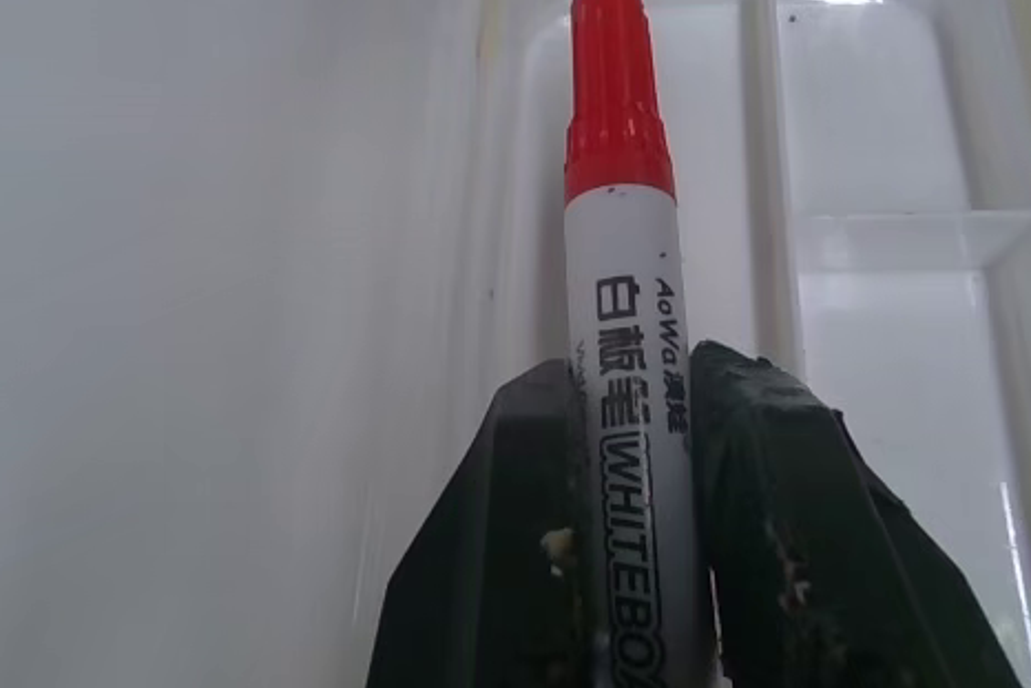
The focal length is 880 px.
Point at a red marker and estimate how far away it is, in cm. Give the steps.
Position in the image: (655, 649)
Edges: (584, 409), (686, 404)
Size in pixels = √((686 − 584)² + (409 − 404)²) = 102 px
Actual size ≈ 1.0 cm
Depth = focal length × actual size / size in pixels = 880 × 1.0 / 102 = 8.6 cm
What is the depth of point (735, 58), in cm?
19.1
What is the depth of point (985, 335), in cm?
15.8
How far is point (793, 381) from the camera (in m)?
0.083
